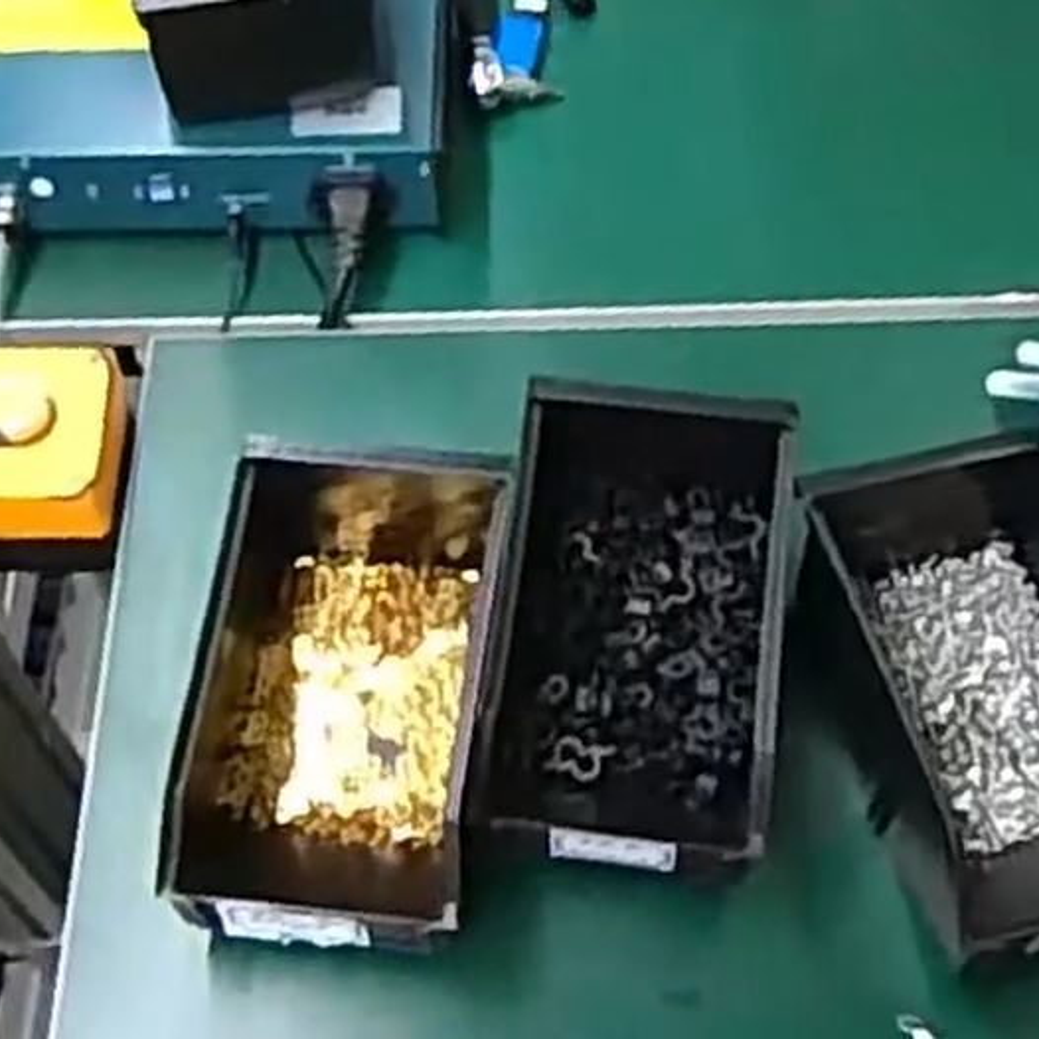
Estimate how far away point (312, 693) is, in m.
0.526
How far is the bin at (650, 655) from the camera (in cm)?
57.0
